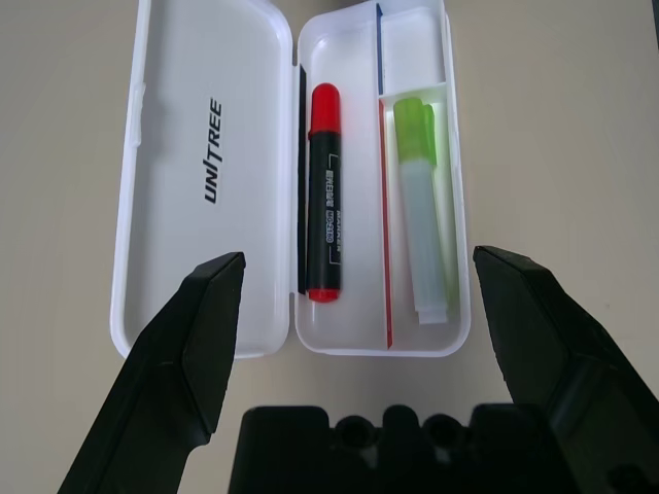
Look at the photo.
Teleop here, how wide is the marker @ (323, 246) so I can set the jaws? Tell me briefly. Around 1.6 cm across.
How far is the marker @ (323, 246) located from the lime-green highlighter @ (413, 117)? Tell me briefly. Approximately 7.7 cm.
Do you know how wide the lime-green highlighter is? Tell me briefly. Probably around 1.4 cm.
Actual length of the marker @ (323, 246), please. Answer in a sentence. It comes to about 12.2 cm.
